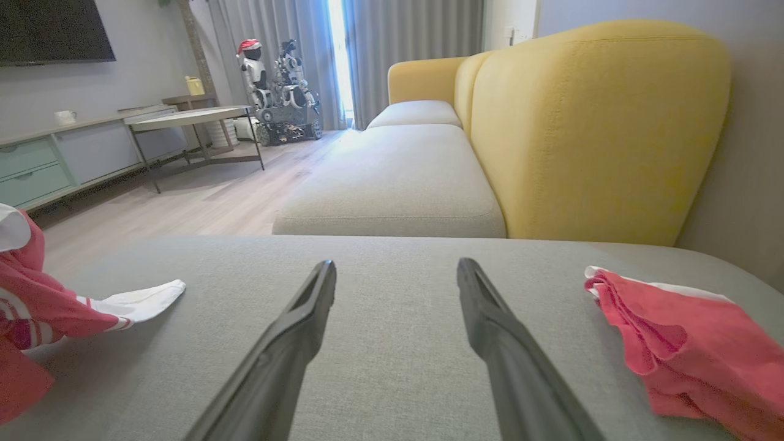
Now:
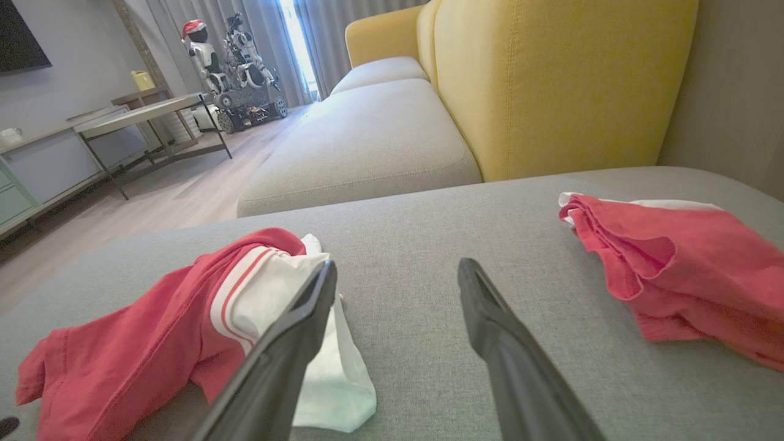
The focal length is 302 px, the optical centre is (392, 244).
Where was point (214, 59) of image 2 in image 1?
[263, 77]
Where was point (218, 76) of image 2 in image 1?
[264, 92]
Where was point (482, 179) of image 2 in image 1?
[507, 233]
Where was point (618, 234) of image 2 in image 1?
[638, 315]
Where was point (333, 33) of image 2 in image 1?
[376, 69]
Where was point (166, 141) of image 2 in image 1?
[204, 143]
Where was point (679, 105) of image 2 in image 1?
[701, 194]
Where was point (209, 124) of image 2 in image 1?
[247, 134]
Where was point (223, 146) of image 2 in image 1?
[258, 157]
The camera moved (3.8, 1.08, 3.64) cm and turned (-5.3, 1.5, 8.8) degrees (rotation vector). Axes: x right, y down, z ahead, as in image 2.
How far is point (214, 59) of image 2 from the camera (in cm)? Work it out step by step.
Match in image 1: (263, 77)
Lens distortion: small
Without the rotation = (263, 77) rotated by (5.3, -1.5, -8.8) degrees = (218, 60)
Shift in x = 218 − 214 = 4 px, too small to triangulate
Depth by eye ≈ 310.1 cm
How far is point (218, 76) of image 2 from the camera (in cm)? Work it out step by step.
Match in image 1: (264, 92)
Lens distortion: small
Without the rotation = (264, 92) rotated by (5.3, -1.5, -8.8) degrees = (222, 77)
Shift in x = 222 − 218 = 4 px, too small to triangulate
Depth by eye ≈ 312.1 cm
